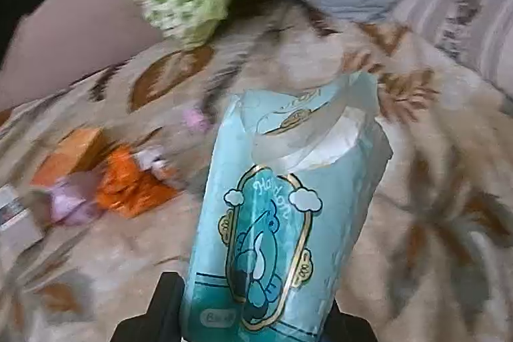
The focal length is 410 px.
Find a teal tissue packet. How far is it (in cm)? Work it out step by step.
Pixel: (279, 227)
Edge pixels: (204, 194), (352, 247)
Span in the image = sqrt((352 - 204)^2 + (247 - 194)^2) = 157 px
Real span: about 3.9 cm
Depth = focal length * real span / span in the image = 410 * 3.9 / 157 = 10.2 cm
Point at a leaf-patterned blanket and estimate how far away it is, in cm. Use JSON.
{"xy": [446, 241], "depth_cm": 27.1}
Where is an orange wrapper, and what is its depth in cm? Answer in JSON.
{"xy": [132, 184], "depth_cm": 35.1}
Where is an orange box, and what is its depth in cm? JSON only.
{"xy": [69, 157], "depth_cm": 42.1}
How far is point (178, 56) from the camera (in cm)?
61.1
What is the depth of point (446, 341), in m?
0.222
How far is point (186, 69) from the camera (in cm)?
56.6
